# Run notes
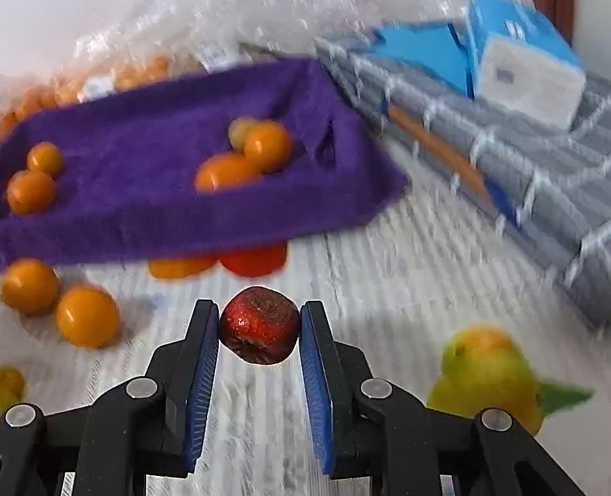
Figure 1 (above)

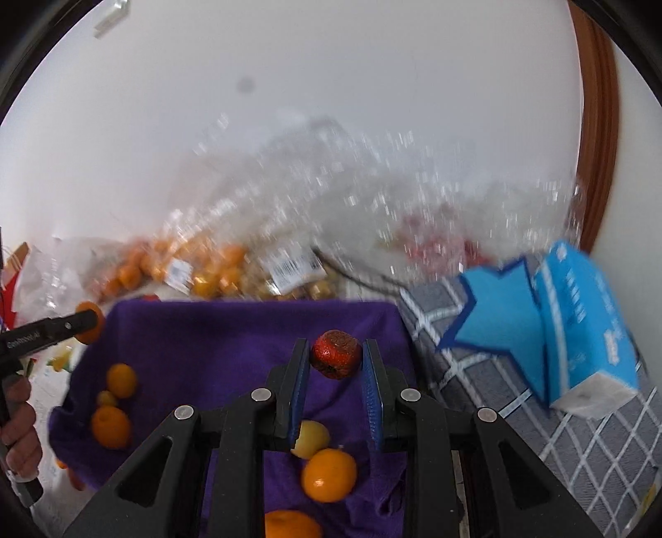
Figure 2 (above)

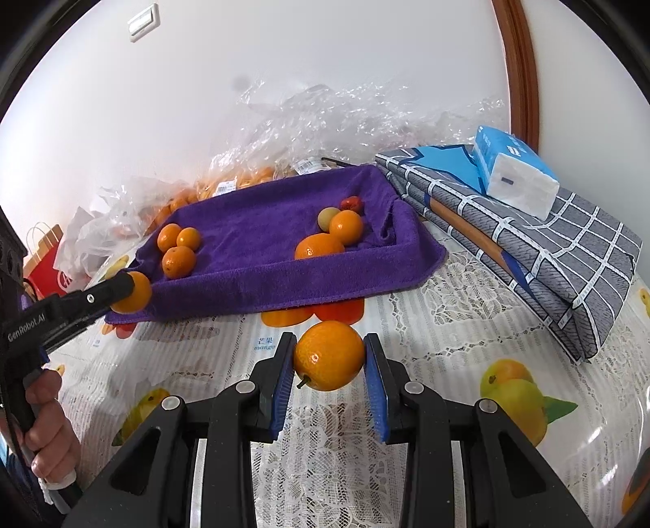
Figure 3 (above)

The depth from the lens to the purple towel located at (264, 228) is 30.0cm.
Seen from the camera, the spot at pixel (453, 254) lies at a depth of 21.2cm.
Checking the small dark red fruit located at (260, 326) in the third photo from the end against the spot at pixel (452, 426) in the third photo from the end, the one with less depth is the spot at pixel (452, 426) in the third photo from the end.
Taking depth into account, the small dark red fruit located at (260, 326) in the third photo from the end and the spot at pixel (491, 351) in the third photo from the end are 11.3cm apart.
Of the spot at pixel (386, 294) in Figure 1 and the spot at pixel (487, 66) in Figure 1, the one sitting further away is the spot at pixel (487, 66) in Figure 1.
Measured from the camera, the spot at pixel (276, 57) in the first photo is 38.6cm away.
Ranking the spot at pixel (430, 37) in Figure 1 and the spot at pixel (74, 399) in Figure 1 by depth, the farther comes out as the spot at pixel (430, 37) in Figure 1.
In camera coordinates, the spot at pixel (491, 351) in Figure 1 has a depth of 16.4cm.
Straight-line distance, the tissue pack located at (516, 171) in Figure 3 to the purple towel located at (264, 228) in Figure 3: 30.2cm.
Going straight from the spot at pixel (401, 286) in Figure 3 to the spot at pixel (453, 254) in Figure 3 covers 7.3cm.
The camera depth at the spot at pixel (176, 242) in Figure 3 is 28.9cm.
